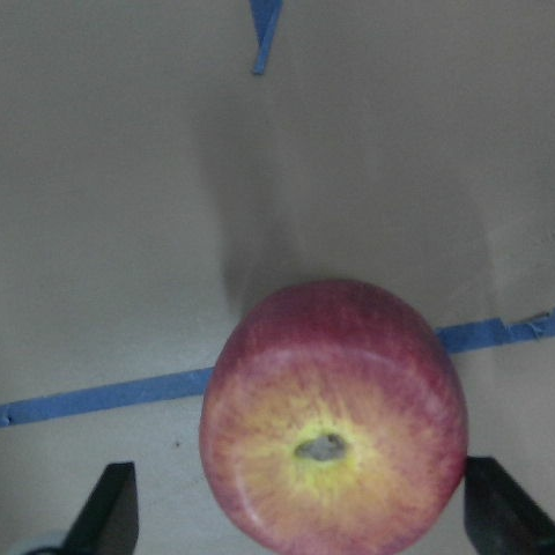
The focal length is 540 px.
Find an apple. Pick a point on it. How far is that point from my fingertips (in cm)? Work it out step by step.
Where the fingertips would meet: at (296, 471), depth ≈ 16.0 cm
Apple: at (332, 416), depth ≈ 13.2 cm
Ahead = object depth − fingertip depth = 13.2 − 16.0 = -2.8 cm
Right of the fingertips ≈ 0.7 cm
Down from the fingertips ≈ -2.4 cm
Distance = √(ahead² + right² + down²) = √((-2.8)² + 0.7² + (-2.4)²) = 3.8 cm
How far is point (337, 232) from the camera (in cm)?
17.8
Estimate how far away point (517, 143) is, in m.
0.163
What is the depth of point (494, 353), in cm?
18.1
